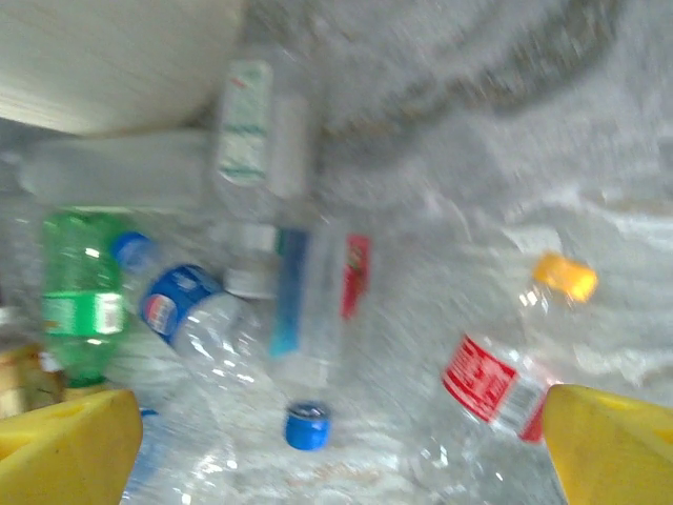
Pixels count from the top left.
Tell me the distance between the blue-capped bottle seen at (309,295) and the spot at pixel (608,475).
A. 0.362 m
B. 0.222 m
C. 0.965 m
D. 0.591 m
Answer:
B. 0.222 m
Tell me the distance between the spot at pixel (597,66) and the spot at pixel (207,162).
A. 0.079 m
B. 0.255 m
C. 0.044 m
D. 0.142 m
Answer:
B. 0.255 m
Tell me the distance between the spot at pixel (404,27) and the spot at pixel (93,35).
A. 0.046 m
B. 0.094 m
C. 0.195 m
D. 0.022 m
Answer:
C. 0.195 m
Tell me the distance between the spot at pixel (258,312) and the spot at pixel (315,395).
A. 0.238 m
B. 0.075 m
C. 0.134 m
Answer:
B. 0.075 m
Estimate the distance between the camera and the spot at pixel (404,27).
A. 0.153 m
B. 0.287 m
Answer:
B. 0.287 m
